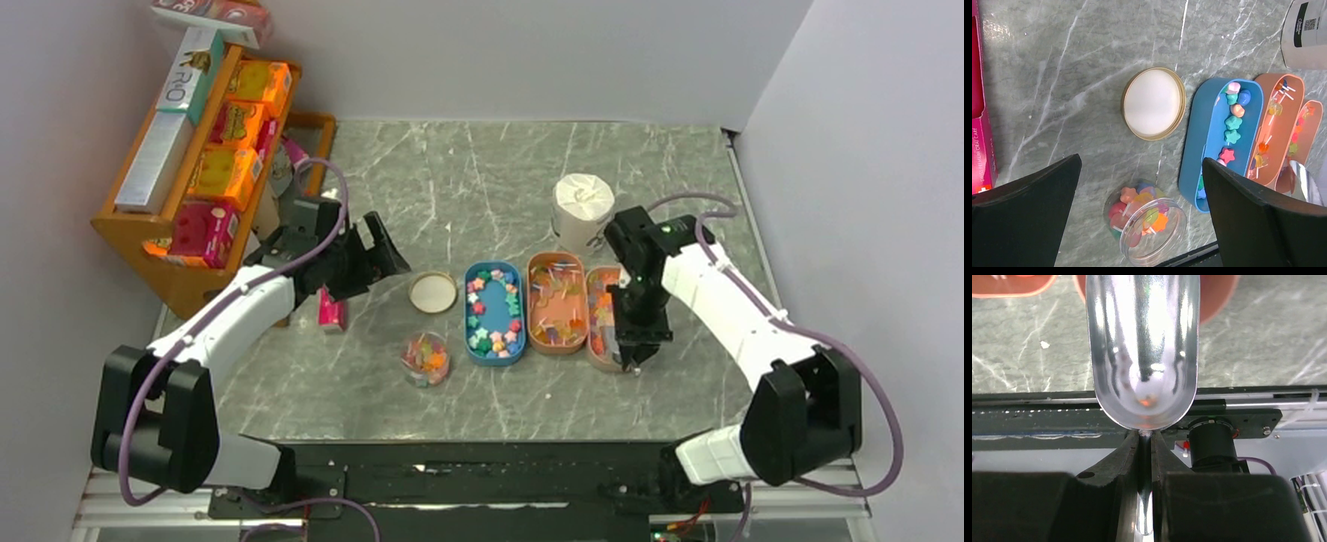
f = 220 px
**Question:** Robot, how far are your fingertips from the flat pink packet @ x=981, y=111?
**Answer:** 121 millimeters

